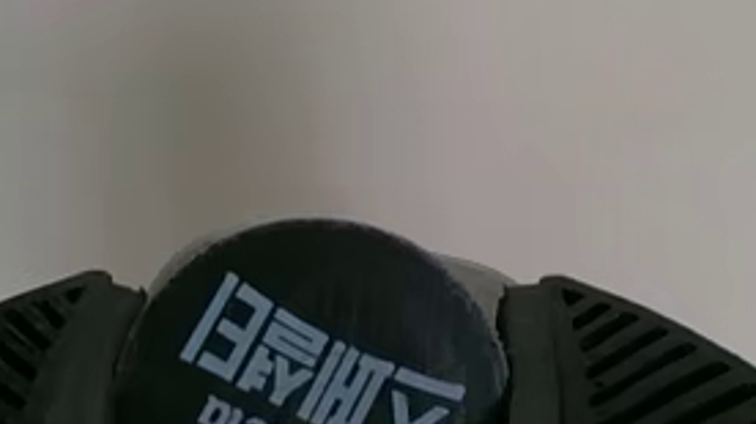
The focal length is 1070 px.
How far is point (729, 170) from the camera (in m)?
0.271
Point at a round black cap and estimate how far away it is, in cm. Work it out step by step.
Pixel: (310, 373)
Edges: (116, 414), (499, 414)
Apparent size = 499 - 116 = 383 px
Physical size: about 3.8 cm
Depth = focal length * physical size / apparent size = 1070 * 3.8 / 383 = 10.6 cm
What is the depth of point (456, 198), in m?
0.271
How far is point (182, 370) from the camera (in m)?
0.105
